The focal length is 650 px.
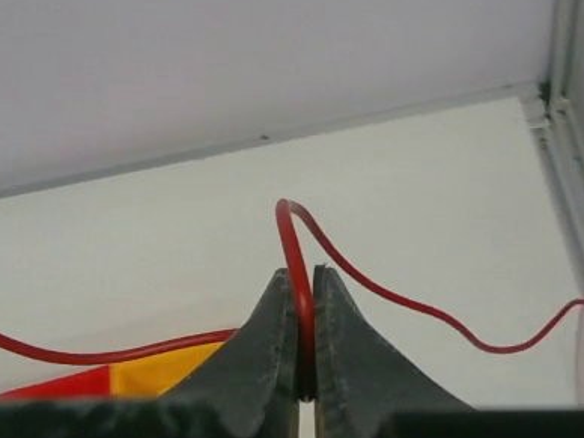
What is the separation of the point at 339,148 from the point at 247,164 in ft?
0.39

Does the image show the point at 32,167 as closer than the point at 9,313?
No

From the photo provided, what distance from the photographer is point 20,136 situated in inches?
32.41

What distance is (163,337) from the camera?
73.0 cm

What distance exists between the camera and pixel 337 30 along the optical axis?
698mm

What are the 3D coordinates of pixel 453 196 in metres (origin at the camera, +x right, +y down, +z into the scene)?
(0.182, -0.025, 0.723)

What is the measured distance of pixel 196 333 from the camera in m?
0.72

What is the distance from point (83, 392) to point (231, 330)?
160 millimetres

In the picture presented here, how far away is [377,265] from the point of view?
0.71 m

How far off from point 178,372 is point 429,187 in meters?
0.34

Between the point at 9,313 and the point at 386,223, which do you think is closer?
the point at 386,223

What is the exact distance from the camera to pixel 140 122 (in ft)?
2.66

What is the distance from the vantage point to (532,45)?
73.1cm

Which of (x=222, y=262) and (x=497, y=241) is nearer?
(x=497, y=241)

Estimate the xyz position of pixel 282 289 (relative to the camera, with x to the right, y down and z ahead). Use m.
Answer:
(-0.002, 0.013, 0.125)

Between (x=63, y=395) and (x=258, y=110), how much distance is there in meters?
0.39

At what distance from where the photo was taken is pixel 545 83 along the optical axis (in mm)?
775
